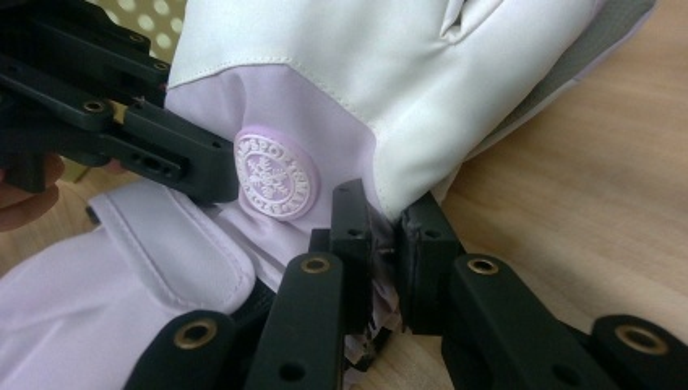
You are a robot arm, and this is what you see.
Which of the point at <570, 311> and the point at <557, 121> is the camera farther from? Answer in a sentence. When the point at <570, 311> and the point at <557, 121> are compared by camera distance, the farther is the point at <557, 121>.
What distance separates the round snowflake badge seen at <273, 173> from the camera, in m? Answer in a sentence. In camera coordinates, the round snowflake badge seen at <273, 173> has a depth of 0.093 m.
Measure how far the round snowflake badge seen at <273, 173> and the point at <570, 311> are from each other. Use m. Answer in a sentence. Taking depth into account, the round snowflake badge seen at <273, 173> and the point at <570, 311> are 0.102 m apart.
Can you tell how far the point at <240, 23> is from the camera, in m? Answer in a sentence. The picture puts the point at <240, 23> at a depth of 0.086 m.
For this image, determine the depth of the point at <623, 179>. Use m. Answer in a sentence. The distance from the camera to the point at <623, 179> comes out to 0.123 m.
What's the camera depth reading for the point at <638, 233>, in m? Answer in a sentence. The camera is separated from the point at <638, 233> by 0.114 m.
